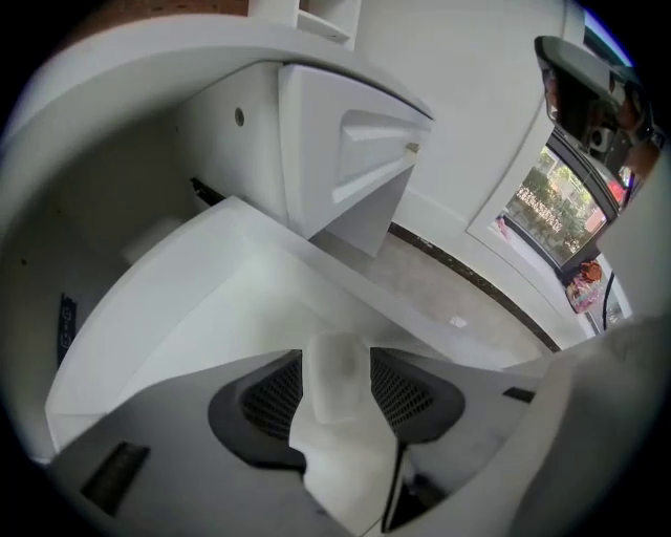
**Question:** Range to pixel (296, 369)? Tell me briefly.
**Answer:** Maybe 9.6 cm.

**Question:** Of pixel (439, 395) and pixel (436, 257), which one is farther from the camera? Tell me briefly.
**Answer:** It would be pixel (436, 257).

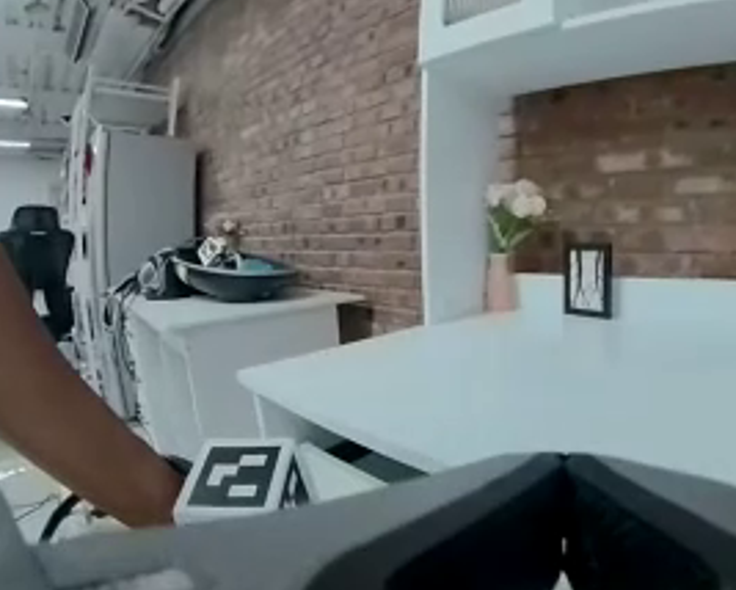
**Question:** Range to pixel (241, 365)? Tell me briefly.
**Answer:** Maybe 127.0 cm.

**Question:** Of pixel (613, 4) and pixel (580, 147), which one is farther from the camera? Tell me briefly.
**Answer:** It would be pixel (580, 147).

